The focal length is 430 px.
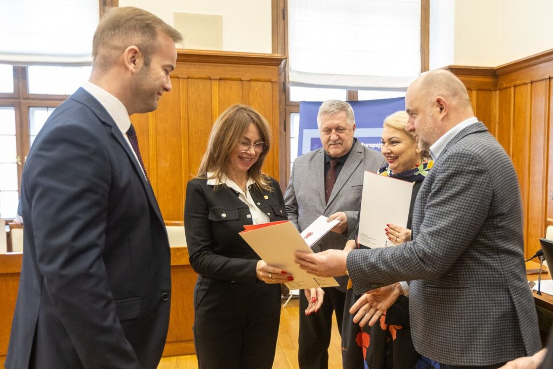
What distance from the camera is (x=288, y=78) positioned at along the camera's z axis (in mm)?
5281

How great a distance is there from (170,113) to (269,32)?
4.95 ft

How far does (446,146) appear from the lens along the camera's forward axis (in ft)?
4.77

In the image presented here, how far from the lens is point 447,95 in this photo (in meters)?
1.50

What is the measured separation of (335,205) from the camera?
2525mm

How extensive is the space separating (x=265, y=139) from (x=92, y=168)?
1.10 meters

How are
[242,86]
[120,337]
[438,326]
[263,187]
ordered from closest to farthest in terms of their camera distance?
[120,337], [438,326], [263,187], [242,86]

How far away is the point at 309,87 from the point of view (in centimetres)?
543

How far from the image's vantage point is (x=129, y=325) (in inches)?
44.1

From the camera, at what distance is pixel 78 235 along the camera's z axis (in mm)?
958

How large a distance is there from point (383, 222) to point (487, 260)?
0.63m

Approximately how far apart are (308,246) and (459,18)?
4.98 meters

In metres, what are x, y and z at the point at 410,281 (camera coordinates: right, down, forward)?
(0.49, 0.35, 1.55)

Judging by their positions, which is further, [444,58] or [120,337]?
[444,58]

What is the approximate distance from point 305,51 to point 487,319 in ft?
14.6

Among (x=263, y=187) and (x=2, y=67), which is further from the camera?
(x=2, y=67)

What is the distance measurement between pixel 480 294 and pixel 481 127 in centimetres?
54

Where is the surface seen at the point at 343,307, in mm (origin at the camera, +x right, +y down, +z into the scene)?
(398, 735, 2557)

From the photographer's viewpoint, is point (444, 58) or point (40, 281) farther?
point (444, 58)

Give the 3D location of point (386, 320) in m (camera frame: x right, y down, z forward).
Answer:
(0.46, 0.57, 1.78)

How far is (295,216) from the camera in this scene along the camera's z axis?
8.91 feet

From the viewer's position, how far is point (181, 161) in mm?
4758

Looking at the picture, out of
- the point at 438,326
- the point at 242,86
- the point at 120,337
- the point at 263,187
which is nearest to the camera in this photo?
the point at 120,337
